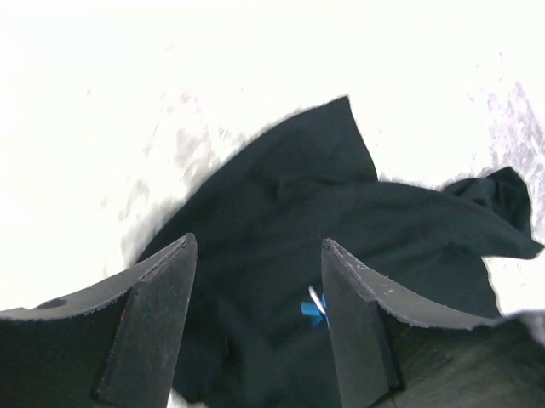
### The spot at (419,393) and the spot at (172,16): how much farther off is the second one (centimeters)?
27.7

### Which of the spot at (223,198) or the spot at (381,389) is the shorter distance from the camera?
spot at (381,389)

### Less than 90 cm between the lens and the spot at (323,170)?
Yes

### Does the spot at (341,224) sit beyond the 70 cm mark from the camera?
No

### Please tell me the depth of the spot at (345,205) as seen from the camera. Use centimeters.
37.5

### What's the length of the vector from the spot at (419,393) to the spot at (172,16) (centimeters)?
37.8

